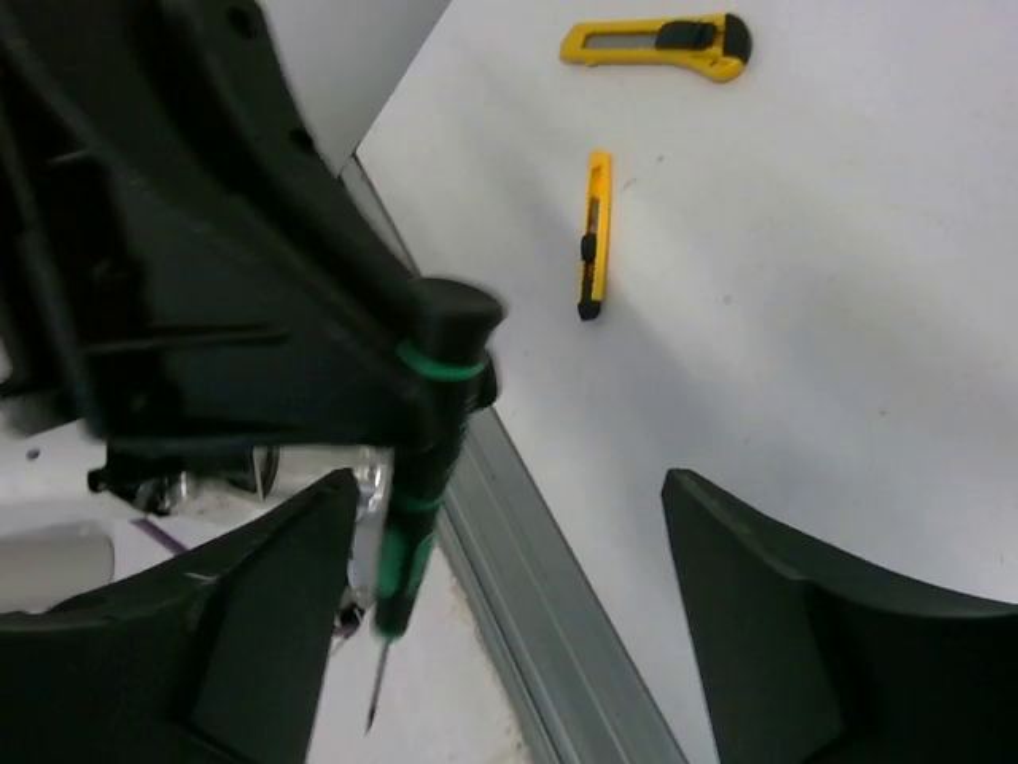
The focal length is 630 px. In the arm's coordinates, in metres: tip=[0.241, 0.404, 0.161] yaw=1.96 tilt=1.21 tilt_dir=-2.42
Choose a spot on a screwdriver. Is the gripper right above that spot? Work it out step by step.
Screwdriver: pixel (415, 462)
Spot straight below the gripper: (508, 484)
Offset right in the picture ≈ -0.002 m
Offset up in the picture ≈ 0.003 m
Picture right, in the arm's axes = (cos(yaw), sin(yaw)) = (cos(1.96), sin(1.96)) = (-0.379, 0.925)
Picture up, in the arm's axes = (-sin(yaw), cos(yaw)) = (-0.925, -0.379)
Move = offset right × picture right + offset up × picture up = -0.002 × (-0.379, 0.925) + 0.003 × (-0.925, -0.379) = (-0.002, -0.003) m
Goal = tip + move = (0.241, 0.404) + (-0.002, -0.003) = (0.239, 0.401) m
Distance to move = √((-0.002)² + (-0.003)²) = 0.004 m
Lined up (within 0.02 m)? 0.004 < 0.02, so yes
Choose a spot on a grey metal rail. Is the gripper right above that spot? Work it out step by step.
Grey metal rail: pixel (540, 604)
Spot straight below the gripper: (508, 484)
Offset right in the picture ≈ -0.133 m (as if seen from straight overhead; perspective puts the point's pixel right of the landing spot)
Offset up in the picture ≈ -0.048 m
Picture right, in the arm's axes = (cos(yaw), sin(yaw)) = (cos(1.96), sin(1.96)) = (-0.379, 0.925)
Picture up, in the arm's axes = (-sin(yaw), cos(yaw)) = (-0.925, -0.379)
Move = offset right × picture right + offset up × picture up = -0.133 × (-0.379, 0.925) + (-0.048) × (-0.925, -0.379) = (0.095, -0.105) m
Goal = tip + move = (0.241, 0.404) + (0.095, -0.105) = (0.336, 0.299) m
Distance to move = √(0.095² + (-0.105)²) = 0.142 m
Lined up (within 0.02 m)? 0.142 ≥ 0.02, so no
